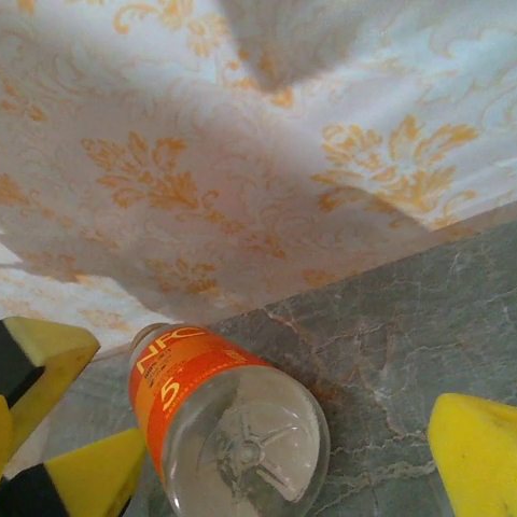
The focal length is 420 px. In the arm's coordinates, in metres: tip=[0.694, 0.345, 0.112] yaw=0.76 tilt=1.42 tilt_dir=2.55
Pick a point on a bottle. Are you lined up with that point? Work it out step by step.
Bottle: at (237, 433)
Spot straight below the gripper: (437, 490)
Offset right in the picture ≈ -0.034 m
Offset up in the picture ≈ 0.017 m
Picture right, in the arm's axes = (cos(yaw), sin(yaw)) = (cos(0.76), sin(0.76)) = (0.725, 0.689)
Picture up, in the arm's axes = (-sin(yaw), cos(yaw)) = (-0.689, 0.725)
Move = offset right · picture right + offset up · picture up = -0.034 · (0.725, 0.689) + 0.017 · (-0.689, 0.725) = (-0.036, -0.011) m
Target = tip + move = (0.694, 0.345) + (-0.036, -0.011) = (0.658, 0.334) m
Distance to move = √((-0.036)² + (-0.011)²) = 0.038 m
Lined up (within 0.02 m)? 0.038 ≥ 0.02, so no
